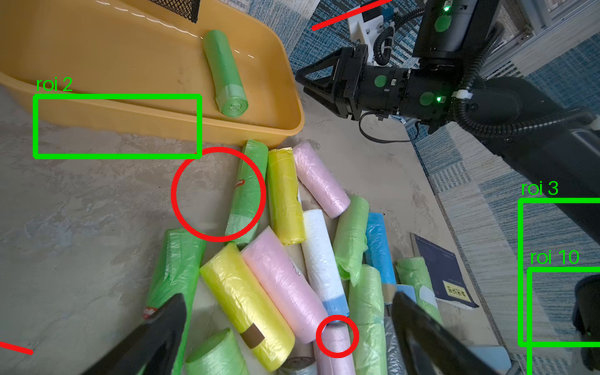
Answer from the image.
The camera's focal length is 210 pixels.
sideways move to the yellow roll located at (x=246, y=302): 4.6 cm left
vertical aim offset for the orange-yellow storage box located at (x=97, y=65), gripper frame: 9.2 cm up
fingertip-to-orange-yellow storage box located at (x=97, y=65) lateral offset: 25.3 cm left
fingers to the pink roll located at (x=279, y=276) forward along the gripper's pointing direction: 11.2 cm
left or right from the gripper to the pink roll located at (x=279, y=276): Left
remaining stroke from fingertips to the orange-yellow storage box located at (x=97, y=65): 24.8 cm
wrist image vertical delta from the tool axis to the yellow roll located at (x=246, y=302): 11.7 cm down
